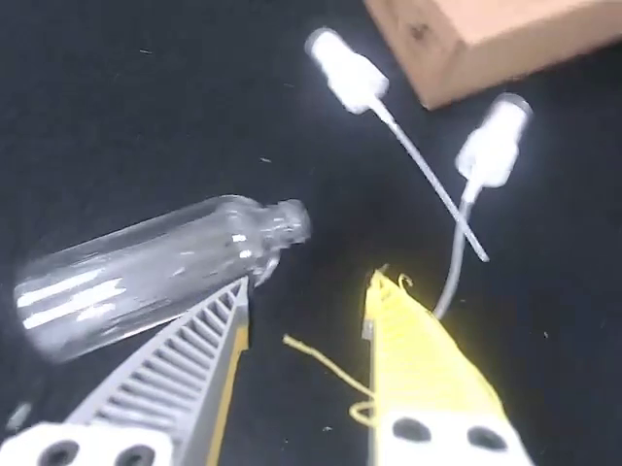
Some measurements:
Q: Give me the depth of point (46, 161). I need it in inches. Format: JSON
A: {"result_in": 9.0}
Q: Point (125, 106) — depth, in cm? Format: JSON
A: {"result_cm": 23.9}
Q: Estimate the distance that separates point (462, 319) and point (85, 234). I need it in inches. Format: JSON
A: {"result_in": 7.3}
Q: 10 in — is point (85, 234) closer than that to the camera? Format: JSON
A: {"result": true}
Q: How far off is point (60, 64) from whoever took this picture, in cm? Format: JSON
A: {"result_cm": 24.7}
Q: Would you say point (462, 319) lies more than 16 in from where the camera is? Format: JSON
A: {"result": false}
